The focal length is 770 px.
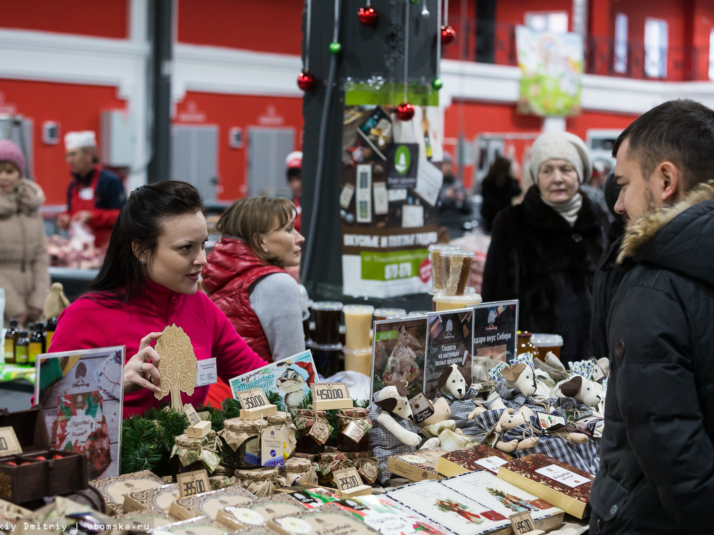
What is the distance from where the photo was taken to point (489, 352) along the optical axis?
230cm

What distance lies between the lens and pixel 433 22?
11.7 feet

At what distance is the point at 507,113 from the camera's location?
1590 cm

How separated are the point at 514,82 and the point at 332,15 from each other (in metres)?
12.9

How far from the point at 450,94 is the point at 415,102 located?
38.0 ft

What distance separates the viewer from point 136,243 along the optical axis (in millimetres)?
1980

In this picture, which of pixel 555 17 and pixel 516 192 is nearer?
pixel 516 192

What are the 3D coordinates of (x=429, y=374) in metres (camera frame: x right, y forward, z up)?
(0.20, 2.09, -0.29)

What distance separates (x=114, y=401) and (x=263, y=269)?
3.87 ft

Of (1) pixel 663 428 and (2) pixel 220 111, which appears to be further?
(2) pixel 220 111

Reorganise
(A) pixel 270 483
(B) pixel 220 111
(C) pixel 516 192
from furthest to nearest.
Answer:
1. (B) pixel 220 111
2. (C) pixel 516 192
3. (A) pixel 270 483

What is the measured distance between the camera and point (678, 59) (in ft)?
62.4

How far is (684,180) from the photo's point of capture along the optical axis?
1.36 metres

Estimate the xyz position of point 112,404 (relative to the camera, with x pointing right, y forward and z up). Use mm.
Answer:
(-479, 1497, -269)

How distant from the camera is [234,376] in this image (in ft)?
7.55

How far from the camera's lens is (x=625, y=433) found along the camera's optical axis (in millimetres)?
1366

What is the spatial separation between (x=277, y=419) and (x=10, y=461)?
1.84 feet

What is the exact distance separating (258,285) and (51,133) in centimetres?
897

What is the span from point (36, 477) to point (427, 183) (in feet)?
8.68

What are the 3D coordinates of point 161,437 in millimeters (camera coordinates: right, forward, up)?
(-416, 1621, -361)

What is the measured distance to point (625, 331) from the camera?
1296 millimetres

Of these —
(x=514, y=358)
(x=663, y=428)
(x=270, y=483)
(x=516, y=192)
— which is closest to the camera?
(x=663, y=428)

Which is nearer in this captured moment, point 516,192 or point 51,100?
point 516,192
